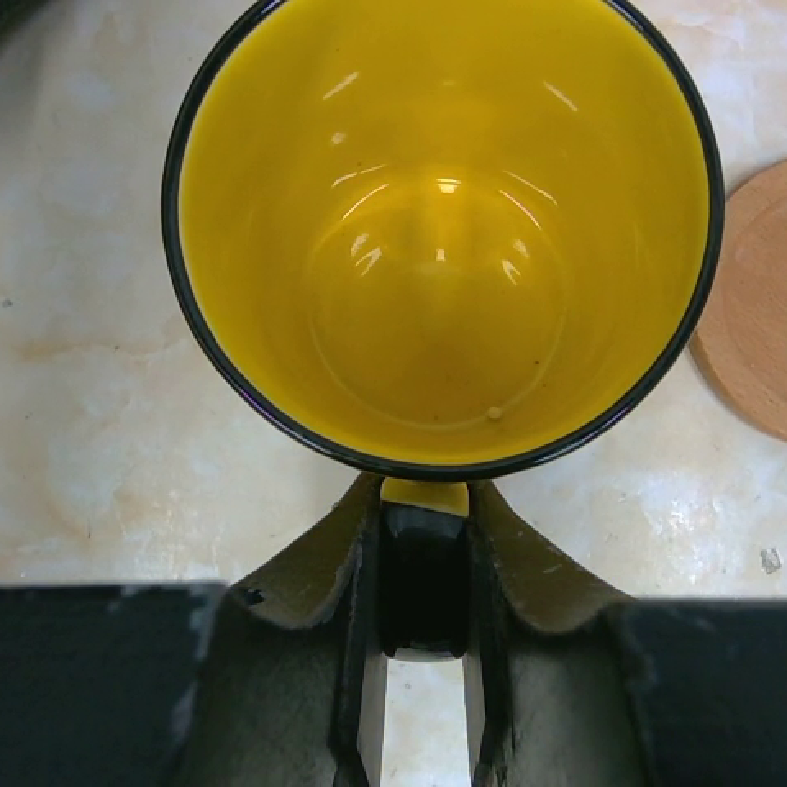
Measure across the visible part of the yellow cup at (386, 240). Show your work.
Actual size ≈ 8.7 cm
Opposite edges: (166, 240), (718, 240)
Apparent size = 718 - 166 = 552 px
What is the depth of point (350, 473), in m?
0.198
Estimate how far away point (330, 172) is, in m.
0.141
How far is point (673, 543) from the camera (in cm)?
19.5
